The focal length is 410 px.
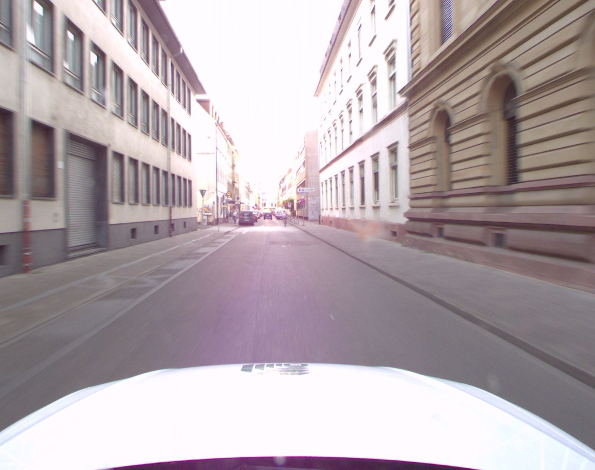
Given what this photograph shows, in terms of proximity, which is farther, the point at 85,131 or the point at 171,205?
the point at 171,205

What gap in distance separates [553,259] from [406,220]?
30.0ft

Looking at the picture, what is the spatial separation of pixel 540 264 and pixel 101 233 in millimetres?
13545

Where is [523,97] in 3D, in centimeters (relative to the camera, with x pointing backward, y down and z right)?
(-882, -289, 474)

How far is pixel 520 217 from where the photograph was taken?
881cm

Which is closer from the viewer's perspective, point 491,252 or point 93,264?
point 491,252

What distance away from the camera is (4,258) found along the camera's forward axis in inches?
355

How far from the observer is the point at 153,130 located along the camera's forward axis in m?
21.0

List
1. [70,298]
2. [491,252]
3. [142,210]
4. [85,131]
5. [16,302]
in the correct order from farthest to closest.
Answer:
[142,210] → [85,131] → [491,252] → [70,298] → [16,302]

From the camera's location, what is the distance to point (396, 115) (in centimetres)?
1769

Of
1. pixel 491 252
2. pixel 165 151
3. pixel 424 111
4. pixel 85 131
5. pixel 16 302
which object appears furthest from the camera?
pixel 165 151

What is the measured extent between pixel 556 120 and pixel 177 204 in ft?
72.0

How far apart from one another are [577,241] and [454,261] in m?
3.91

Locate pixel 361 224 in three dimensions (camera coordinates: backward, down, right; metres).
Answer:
(-24.83, -0.72, 3.74)

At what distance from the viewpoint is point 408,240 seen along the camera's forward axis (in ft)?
51.5

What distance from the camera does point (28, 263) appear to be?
377 inches

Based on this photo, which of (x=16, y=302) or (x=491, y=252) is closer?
(x=16, y=302)

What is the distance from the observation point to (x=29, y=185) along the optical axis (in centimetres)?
971

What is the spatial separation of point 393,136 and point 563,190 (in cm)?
1101

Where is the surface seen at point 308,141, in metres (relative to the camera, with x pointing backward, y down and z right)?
(-61.71, -14.27, 1.42)

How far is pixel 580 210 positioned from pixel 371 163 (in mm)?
15361

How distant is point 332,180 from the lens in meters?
36.0

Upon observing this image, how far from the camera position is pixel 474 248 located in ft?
35.4
